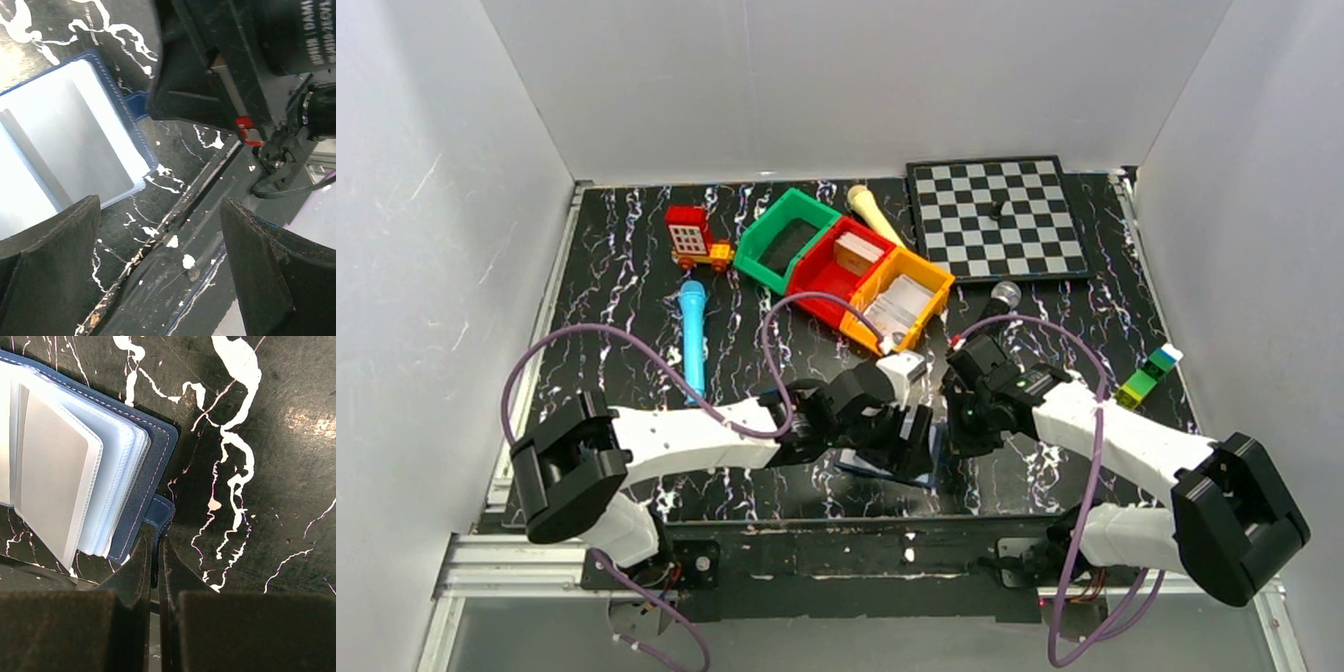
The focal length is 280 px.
The distance between the lens and the card holder at (40, 441) is 13.5cm.
For the spot at (202, 473) versus the spot at (318, 422), the deeper object is the spot at (202, 473).
Behind the spot at (124, 389), at a greater camera distance, sits the spot at (192, 493), by 2.3cm.
The distance from the black marbled desk at (271, 476) to the spot at (192, 493) is 4.1cm.
The nearer to the camera, of the spot at (93, 405) and the spot at (203, 520), is the spot at (93, 405).
